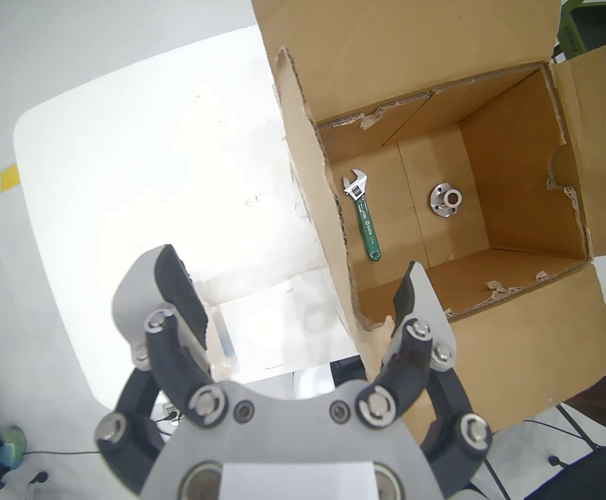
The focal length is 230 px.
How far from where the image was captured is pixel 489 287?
0.833 ft

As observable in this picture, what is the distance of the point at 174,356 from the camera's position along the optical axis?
0.070 metres

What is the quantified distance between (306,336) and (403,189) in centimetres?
30.7

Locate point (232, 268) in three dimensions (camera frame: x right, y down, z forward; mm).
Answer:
(-108, 28, 392)

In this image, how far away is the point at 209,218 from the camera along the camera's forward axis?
1.265 ft

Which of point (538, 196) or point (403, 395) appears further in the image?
point (538, 196)

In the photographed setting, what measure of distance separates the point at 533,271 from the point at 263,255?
0.369 metres

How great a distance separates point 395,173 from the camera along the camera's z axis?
15.00 inches

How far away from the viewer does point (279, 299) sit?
39.7 cm

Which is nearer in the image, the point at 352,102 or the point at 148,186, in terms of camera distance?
the point at 352,102

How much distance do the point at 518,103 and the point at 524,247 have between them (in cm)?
20.3

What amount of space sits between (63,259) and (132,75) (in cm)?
34.9

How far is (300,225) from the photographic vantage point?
0.387 meters

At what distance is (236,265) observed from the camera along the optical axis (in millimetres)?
392

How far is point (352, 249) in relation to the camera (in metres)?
0.392

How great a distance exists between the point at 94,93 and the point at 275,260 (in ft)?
1.432

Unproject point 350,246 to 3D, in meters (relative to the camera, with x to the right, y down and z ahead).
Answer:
(0.094, -0.009, 0.391)

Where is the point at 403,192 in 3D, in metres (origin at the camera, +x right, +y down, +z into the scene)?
(0.185, -0.102, 0.384)

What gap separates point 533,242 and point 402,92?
0.970 ft

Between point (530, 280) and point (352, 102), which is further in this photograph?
point (530, 280)

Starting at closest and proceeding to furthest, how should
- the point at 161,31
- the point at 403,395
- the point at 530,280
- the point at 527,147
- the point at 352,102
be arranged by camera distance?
the point at 403,395, the point at 352,102, the point at 530,280, the point at 527,147, the point at 161,31

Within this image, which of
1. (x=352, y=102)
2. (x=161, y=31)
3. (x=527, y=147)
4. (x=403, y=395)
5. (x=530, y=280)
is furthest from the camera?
(x=161, y=31)

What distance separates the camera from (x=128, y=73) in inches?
14.35
